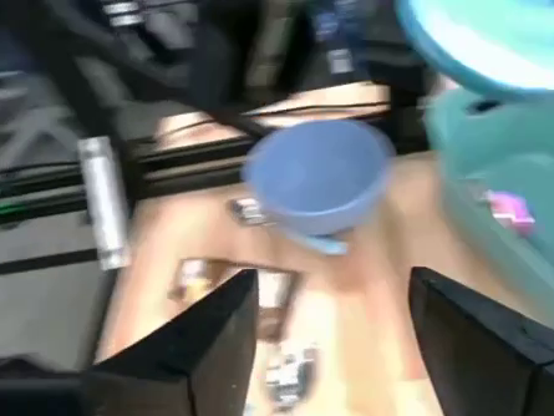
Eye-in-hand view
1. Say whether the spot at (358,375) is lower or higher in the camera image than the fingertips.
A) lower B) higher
A
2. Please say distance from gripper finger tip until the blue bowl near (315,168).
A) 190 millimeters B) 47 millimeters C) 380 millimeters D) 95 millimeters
C
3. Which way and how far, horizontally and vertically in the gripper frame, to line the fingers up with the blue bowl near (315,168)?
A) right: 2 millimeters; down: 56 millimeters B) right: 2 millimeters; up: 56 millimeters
A
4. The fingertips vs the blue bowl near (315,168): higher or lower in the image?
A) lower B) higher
A
